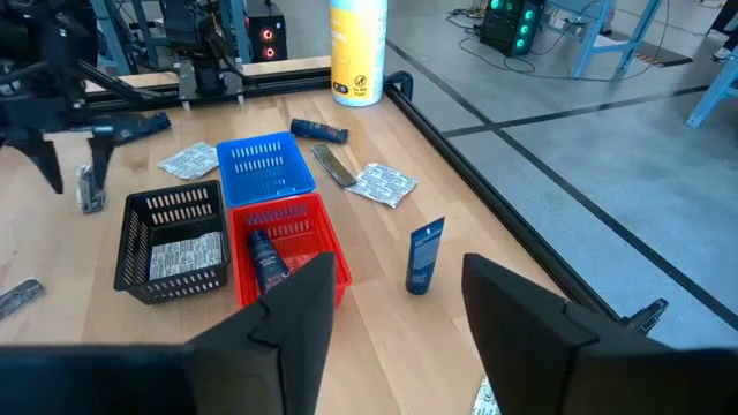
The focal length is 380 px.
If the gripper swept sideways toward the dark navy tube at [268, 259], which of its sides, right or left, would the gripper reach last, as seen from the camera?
left
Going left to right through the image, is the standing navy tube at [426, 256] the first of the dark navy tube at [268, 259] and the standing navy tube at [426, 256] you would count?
no
